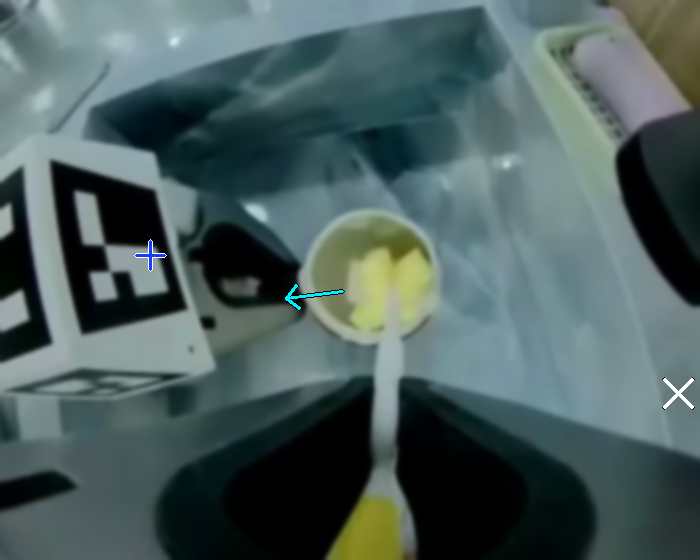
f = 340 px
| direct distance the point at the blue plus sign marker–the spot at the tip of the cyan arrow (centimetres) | 13 |
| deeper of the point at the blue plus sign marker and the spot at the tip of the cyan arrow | spot at the tip of the cyan arrow |
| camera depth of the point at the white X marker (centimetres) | 13 |
